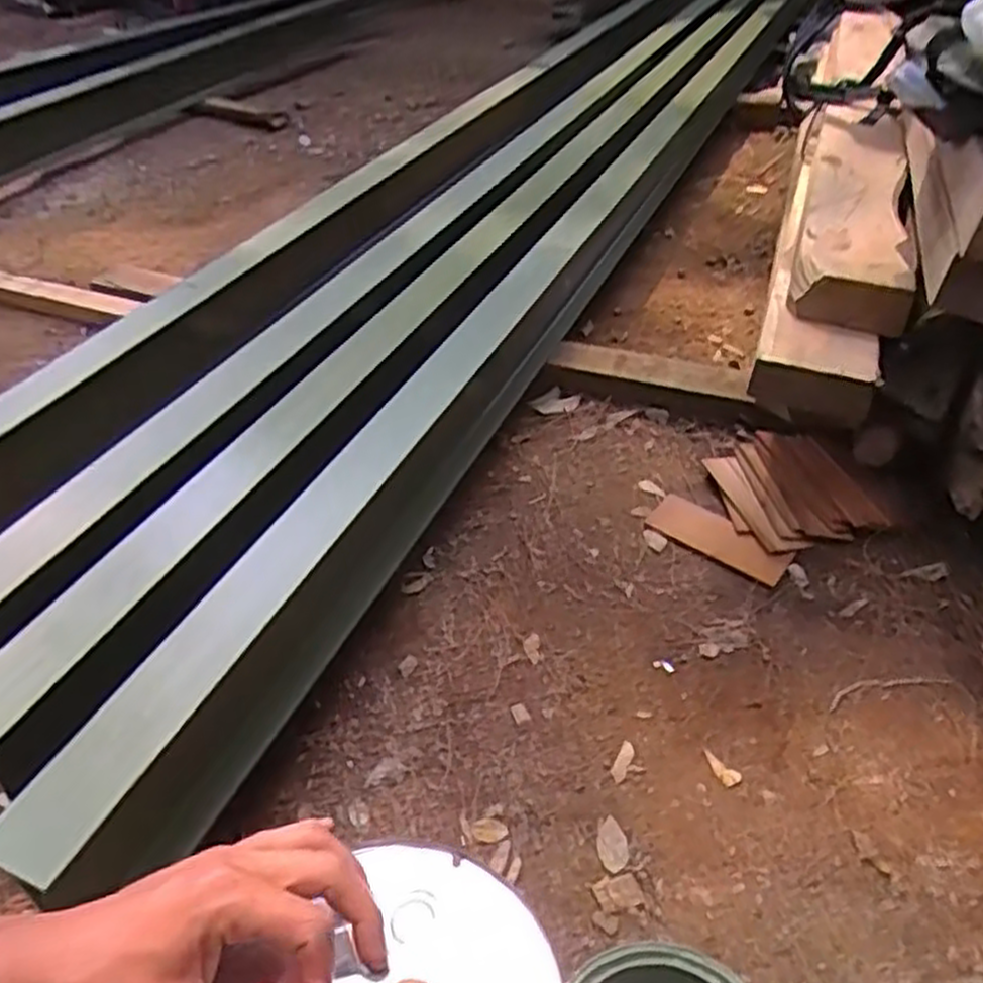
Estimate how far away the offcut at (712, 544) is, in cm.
118.0
